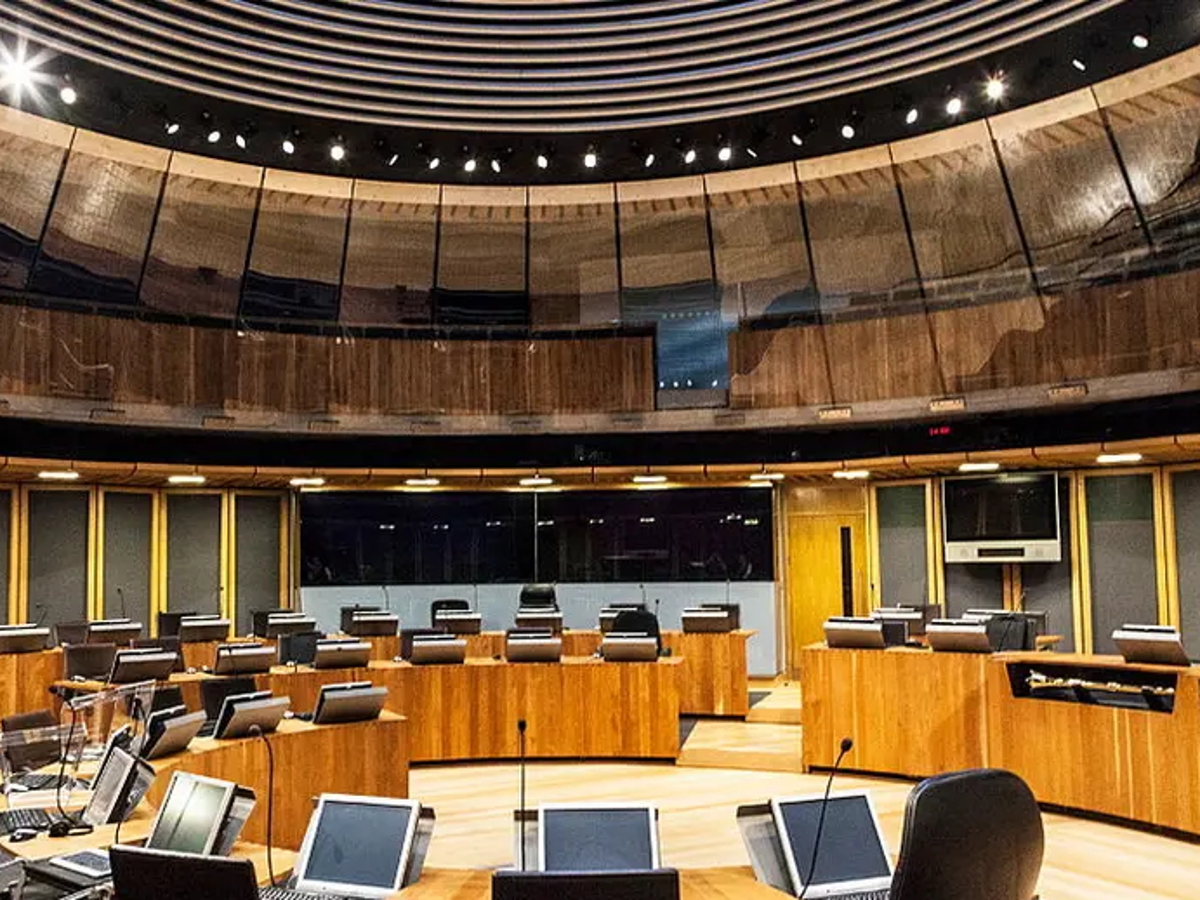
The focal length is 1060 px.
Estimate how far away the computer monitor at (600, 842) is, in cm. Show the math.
Edge pixels: (538, 840), (659, 838)
Real span ≈ 37.8 cm
Span in the image = √((659 - 538)² + (840 - 838)²) = 121 px
Depth = focal length × real span / span in the image = 1060 × 37.8 / 121 = 331.1 cm
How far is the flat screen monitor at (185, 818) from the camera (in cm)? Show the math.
Edge pixels: (205, 776), (176, 852)
Real span ≈ 27.6 cm
Span in the image = √((205 - 176)² + (852 - 776)²) = 81 px
Depth = focal length × real span / span in the image = 1060 × 27.6 / 81 = 361.2 cm
